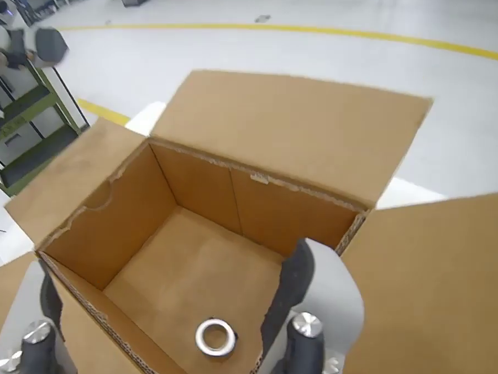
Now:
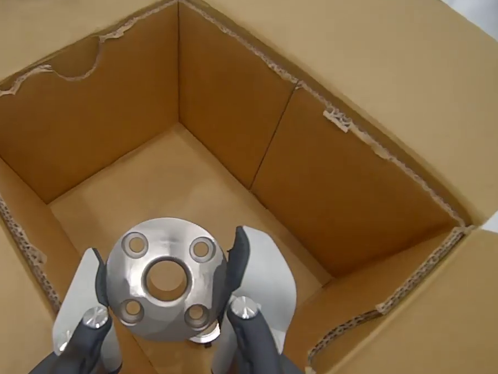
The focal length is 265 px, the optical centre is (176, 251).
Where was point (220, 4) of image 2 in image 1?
[172, 136]
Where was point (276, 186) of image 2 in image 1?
[254, 227]
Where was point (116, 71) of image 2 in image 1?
[124, 194]
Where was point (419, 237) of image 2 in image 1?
[346, 229]
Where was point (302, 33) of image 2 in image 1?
[223, 136]
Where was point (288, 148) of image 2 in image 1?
[247, 202]
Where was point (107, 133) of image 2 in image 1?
[130, 231]
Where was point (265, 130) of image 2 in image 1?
[228, 196]
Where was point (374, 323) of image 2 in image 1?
hidden
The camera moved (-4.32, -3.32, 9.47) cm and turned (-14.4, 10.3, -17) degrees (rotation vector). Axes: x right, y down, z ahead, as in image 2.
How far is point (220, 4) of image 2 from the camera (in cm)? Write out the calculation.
Match in image 1: (172, 136)
Lens distortion: too large to triangulate
Depth: about 21.1 cm
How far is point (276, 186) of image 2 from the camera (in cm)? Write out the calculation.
Match in image 1: (254, 227)
Lens distortion: small
Without the rotation = (254, 227) rotated by (14.4, -10.3, 17) degrees = (221, 178)
Shift in x = 221 - 276 = -55 px
Pixels from centre = 221 - 176 = 45 px
Depth = (focal length * move right - pixels from centre * move ahead) / shift = (265 * (-4.32) - 45 * 9.47) / (-55) = (-1144.8 - 426.15) / (-55) = -1570.95 / (-55) = 28.6 cm
